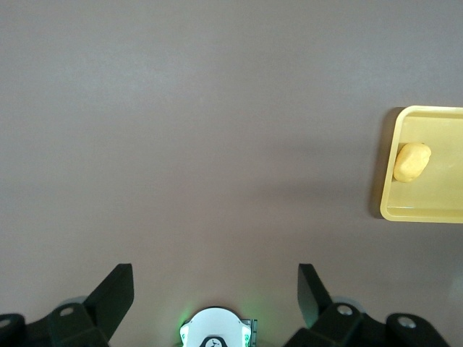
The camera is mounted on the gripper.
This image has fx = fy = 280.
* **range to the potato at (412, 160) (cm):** 59.9
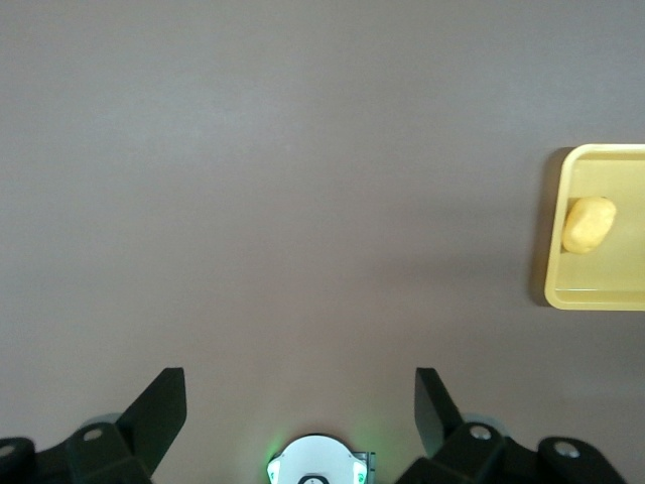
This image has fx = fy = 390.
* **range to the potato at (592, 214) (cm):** 58.4
